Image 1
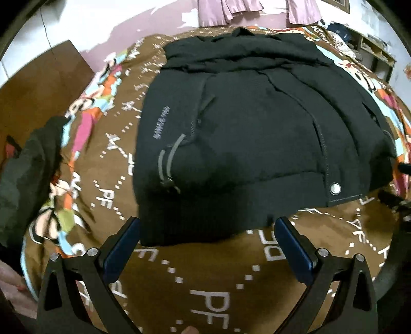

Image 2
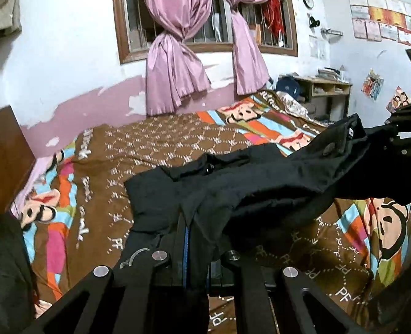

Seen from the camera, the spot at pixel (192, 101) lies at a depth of 1.397 m.
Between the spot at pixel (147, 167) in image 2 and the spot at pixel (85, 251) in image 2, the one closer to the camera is the spot at pixel (85, 251) in image 2.
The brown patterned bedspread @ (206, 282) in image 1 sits 0.099 m from the camera.
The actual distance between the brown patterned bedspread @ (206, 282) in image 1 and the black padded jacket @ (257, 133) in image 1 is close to 0.142 m.
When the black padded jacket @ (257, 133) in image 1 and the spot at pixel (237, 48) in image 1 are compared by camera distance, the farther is the spot at pixel (237, 48) in image 1.
